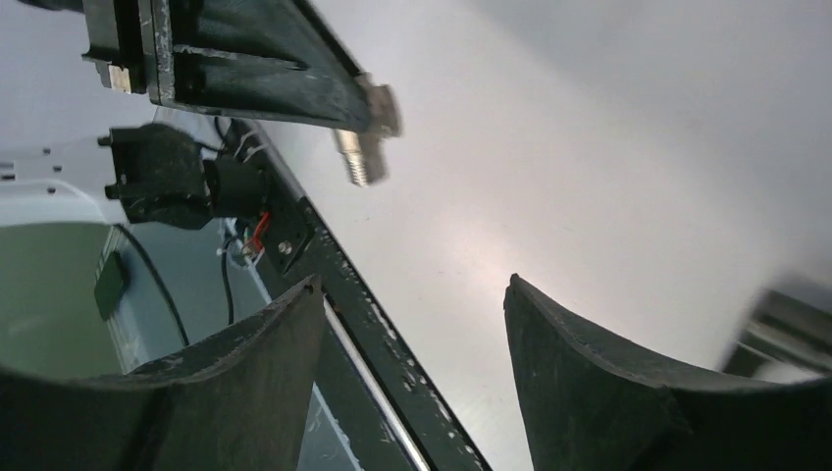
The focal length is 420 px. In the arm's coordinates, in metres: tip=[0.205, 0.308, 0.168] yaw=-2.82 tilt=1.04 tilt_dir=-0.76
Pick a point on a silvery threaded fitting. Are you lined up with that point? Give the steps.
Silvery threaded fitting: pixel (359, 146)
Going straight down, the gripper lands at: (570, 256)
Offset right in the picture ≈ -0.055 m
Offset up in the picture ≈ 0.057 m
Picture right, in the arm's axes = (cos(yaw), sin(yaw)) = (cos(-2.82), sin(-2.82)) = (-0.949, -0.316)
Picture up, in the arm's axes = (-sin(yaw), cos(yaw)) = (0.316, -0.949)
Move = offset right × picture right + offset up × picture up = -0.055 × (-0.949, -0.316) + 0.057 × (0.316, -0.949) = (0.070, -0.037) m
New position = tip + move = (0.205, 0.308) + (0.070, -0.037) = (0.275, 0.271) m
Distance to move = √(0.070² + (-0.037)²) = 0.079 m
Lined up (within 0.02 m)? 0.079 ≥ 0.02, so no
